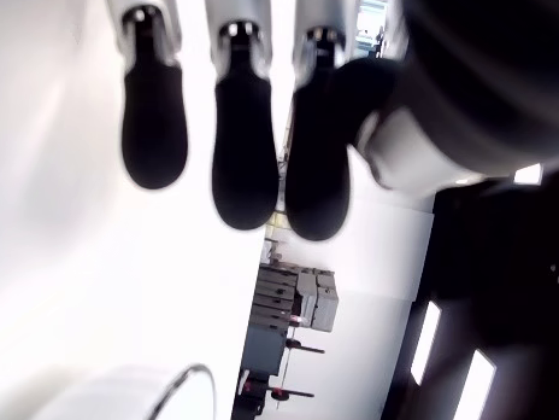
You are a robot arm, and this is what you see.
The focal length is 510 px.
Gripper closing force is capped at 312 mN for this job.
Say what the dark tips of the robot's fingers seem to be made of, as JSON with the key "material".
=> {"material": "rubber"}
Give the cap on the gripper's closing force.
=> 312 mN
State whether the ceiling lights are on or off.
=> The ceiling lights are on.
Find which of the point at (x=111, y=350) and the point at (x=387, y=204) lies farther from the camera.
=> The point at (x=387, y=204)
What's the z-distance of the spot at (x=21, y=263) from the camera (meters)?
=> 0.08 meters
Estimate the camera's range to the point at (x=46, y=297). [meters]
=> 0.09 meters
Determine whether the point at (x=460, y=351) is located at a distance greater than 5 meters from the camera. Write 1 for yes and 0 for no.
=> 0
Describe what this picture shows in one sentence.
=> A robot hand with black-tipped fingers is seen close up beside a bright white surface, with a room with grey boxy items and ceiling lights turned sideways in the background.
